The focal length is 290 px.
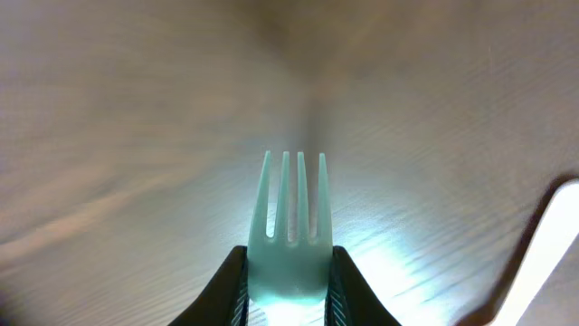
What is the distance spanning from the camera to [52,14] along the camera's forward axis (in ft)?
0.633

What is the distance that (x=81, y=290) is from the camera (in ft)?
0.809

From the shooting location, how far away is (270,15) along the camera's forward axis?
17.9cm

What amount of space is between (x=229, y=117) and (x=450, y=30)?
144mm

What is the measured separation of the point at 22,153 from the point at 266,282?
24.2 cm

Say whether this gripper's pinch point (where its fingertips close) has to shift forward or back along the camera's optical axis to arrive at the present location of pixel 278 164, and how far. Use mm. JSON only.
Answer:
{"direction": "forward", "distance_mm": 105}

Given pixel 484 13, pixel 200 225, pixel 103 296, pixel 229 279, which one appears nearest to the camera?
pixel 229 279

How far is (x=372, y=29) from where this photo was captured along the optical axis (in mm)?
174

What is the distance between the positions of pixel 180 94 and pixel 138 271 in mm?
147

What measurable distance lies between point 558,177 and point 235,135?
208 mm

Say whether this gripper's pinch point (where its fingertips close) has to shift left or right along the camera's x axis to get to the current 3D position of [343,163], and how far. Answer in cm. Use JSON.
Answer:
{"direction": "right", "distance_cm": 3.8}

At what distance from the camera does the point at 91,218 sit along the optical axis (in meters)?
0.228

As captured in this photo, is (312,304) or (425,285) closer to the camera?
(312,304)

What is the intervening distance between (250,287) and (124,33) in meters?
0.192

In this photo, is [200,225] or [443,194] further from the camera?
[200,225]

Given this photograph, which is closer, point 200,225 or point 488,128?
point 488,128

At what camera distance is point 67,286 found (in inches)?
9.74

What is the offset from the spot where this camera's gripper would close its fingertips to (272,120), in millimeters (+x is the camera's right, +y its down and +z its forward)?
(-9, -62, 99)

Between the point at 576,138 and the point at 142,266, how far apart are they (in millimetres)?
312

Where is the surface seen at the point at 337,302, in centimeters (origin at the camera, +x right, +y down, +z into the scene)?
(1.1, 3.1, 6.4)

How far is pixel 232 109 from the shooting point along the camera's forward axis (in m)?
0.195

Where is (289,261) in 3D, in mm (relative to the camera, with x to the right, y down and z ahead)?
(1, 29, 86)

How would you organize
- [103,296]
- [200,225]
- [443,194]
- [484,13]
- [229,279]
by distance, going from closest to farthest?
[229,279], [484,13], [443,194], [200,225], [103,296]

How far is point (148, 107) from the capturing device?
0.660 feet

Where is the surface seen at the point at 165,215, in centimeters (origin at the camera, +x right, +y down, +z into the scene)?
(-9.2, 4.1, 22.0)

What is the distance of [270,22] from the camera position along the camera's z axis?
0.588ft

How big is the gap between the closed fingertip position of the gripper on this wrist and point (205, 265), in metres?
0.153
